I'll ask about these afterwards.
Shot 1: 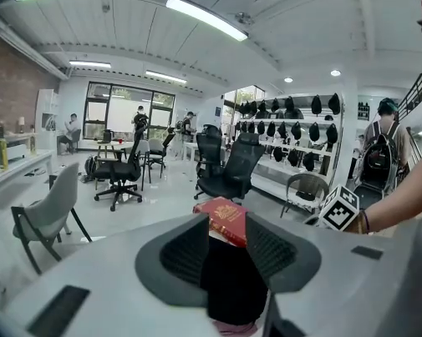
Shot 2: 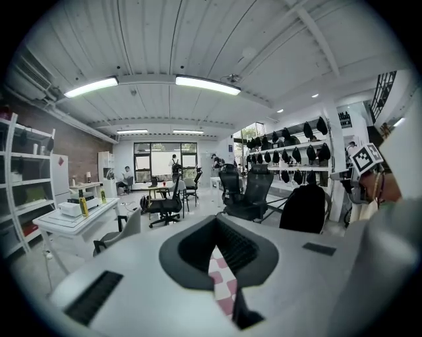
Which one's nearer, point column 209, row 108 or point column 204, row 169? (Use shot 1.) Point column 204, row 169 is closest.
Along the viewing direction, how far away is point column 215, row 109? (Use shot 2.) Depth: 2.9 m.
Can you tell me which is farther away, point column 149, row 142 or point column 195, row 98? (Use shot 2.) Farther: point column 149, row 142
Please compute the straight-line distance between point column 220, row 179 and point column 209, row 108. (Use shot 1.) About 4.2 m, straight-line.
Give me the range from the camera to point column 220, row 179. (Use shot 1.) Looks like 1.7 m.
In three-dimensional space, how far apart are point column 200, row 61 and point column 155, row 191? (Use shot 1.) Straight line: 3.2 m.
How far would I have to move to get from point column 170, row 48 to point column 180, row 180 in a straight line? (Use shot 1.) Straight line: 3.0 m.
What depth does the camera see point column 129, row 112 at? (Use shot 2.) Approximately 2.3 m.
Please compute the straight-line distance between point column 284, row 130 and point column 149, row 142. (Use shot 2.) That's roughly 5.1 m.
